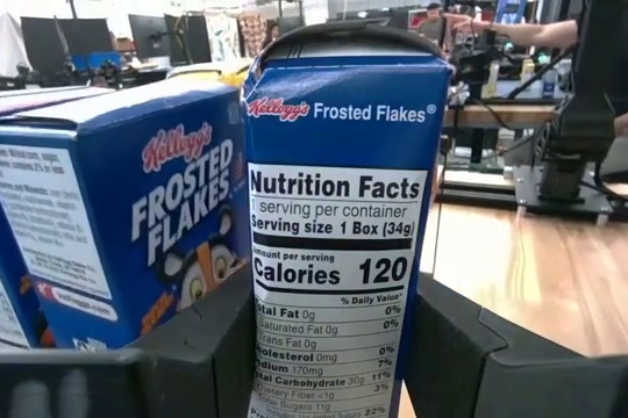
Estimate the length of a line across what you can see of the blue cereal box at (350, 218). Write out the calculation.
Actual size ≈ 3.5 cm
Edge pixels: (250, 218), (426, 218)
Size in pixels = 426 - 250 = 176 px
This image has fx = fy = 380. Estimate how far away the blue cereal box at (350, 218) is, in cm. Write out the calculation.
Distance = focal length * actual size / size in pixels = 380 * 3.5 / 176 = 7.6 cm
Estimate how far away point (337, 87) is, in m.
0.066
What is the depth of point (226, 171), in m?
0.137
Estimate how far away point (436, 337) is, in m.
0.073
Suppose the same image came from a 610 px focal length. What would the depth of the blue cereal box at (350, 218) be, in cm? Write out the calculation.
Distance = focal length * actual size / size in pixels = 610 * 3.5 / 176 = 12.1 cm
